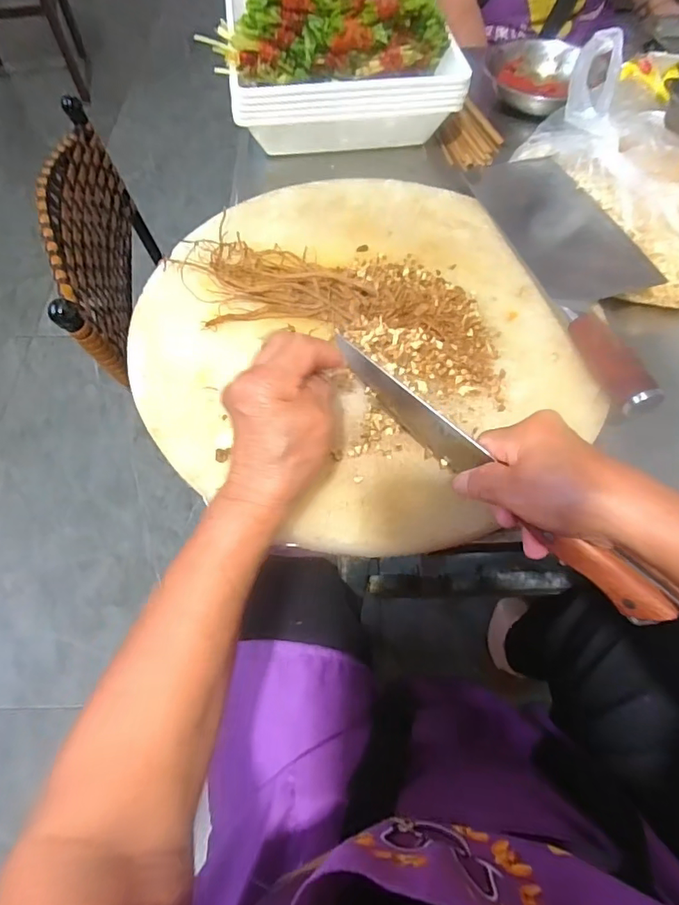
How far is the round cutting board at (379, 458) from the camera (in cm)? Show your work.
Opposite edges: (133, 401), (607, 401)
Physical span: about 40.6 cm
Apparent span = 607 - 133 = 474 px
Focal length: about 500 px
Distance = focal length * physical span / apparent span = 500 * 40.6 / 474 = 42.8 cm
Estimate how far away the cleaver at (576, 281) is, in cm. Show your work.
Opposite edges: (497, 163), (656, 401)
Physical span: about 26.9 cm
Apparent span = sqrt((656 - 497)^2 + (401 - 163)^2) = 286 px
Distance = focal length * physical span / apparent span = 500 * 26.9 / 286 = 47.0 cm
